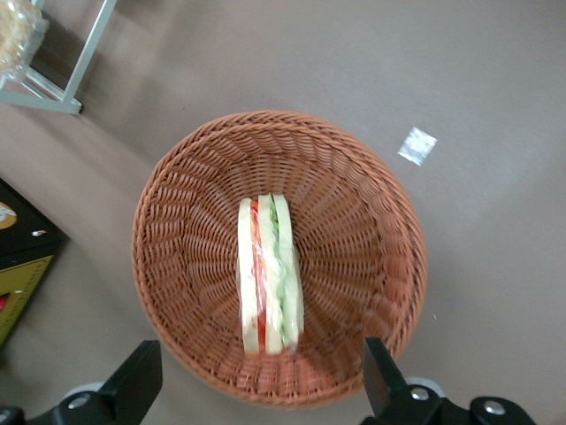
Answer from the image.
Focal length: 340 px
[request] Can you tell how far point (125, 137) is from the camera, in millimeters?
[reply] 408 millimeters
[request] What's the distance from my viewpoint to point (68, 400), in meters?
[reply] 0.100 meters
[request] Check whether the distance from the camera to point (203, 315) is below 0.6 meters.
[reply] yes
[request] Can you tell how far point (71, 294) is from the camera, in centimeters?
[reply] 45.8 centimeters
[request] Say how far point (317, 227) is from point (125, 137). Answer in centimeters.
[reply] 25.4 centimeters
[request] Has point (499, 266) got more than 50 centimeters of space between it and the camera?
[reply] no
